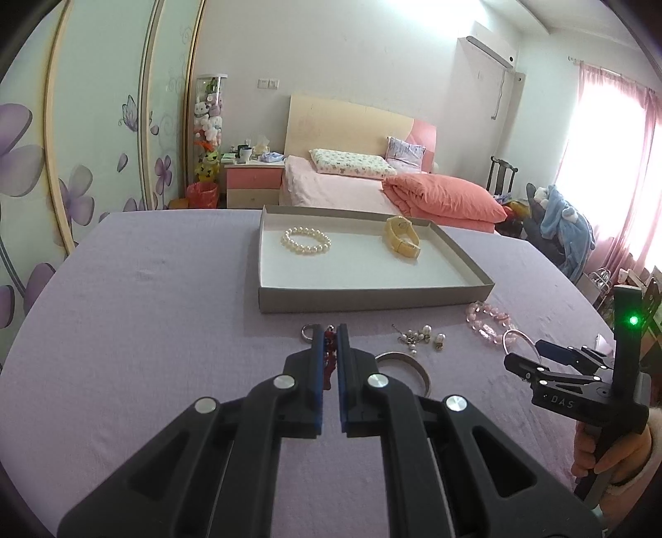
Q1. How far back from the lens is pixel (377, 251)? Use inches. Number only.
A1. 16

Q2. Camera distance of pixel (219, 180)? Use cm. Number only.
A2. 185

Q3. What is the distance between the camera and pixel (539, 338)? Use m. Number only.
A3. 0.29

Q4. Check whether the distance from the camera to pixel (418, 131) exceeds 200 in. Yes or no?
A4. No

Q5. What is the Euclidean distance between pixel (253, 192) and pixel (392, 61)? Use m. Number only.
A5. 1.78

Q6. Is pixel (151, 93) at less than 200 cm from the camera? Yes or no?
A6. Yes

